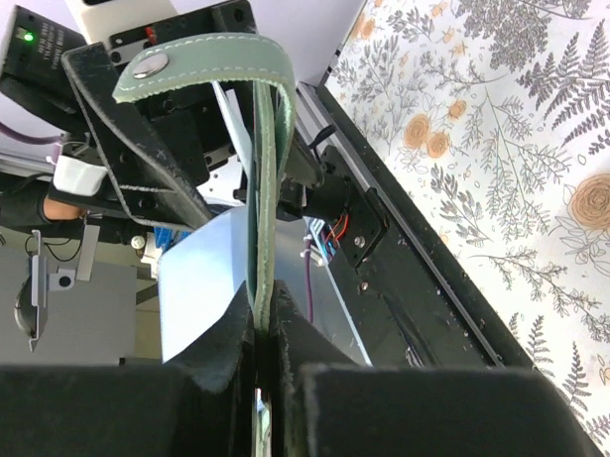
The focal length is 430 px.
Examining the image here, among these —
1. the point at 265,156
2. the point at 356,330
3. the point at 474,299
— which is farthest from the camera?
the point at 356,330

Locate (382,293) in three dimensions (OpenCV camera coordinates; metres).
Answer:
(0.085, 0.074, 0.491)

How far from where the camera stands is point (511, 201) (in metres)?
0.38

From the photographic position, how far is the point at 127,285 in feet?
8.29

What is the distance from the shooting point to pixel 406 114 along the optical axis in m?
0.52

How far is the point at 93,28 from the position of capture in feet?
0.74

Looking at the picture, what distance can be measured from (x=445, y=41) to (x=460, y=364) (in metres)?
0.34

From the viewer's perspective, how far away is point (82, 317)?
7.347 feet

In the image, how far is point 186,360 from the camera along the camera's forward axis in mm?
77

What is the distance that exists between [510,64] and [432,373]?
439 mm

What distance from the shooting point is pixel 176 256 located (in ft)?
0.68

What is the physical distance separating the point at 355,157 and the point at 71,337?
211.3 cm

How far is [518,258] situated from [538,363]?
8.2cm

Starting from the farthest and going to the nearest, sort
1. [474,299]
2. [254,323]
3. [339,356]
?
[474,299] → [254,323] → [339,356]

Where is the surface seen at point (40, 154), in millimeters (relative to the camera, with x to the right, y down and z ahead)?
(-485, -137, 742)

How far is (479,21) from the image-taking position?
17.54 inches

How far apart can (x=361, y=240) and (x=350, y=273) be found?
0.04 meters

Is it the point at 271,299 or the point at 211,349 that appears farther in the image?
the point at 271,299

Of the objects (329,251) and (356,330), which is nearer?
(356,330)

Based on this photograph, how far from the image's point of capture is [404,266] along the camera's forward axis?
0.47 meters

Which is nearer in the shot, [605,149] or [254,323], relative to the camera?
[254,323]

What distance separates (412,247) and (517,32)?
22.2cm

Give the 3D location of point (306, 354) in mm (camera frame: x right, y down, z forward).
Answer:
(0, 24, 83)
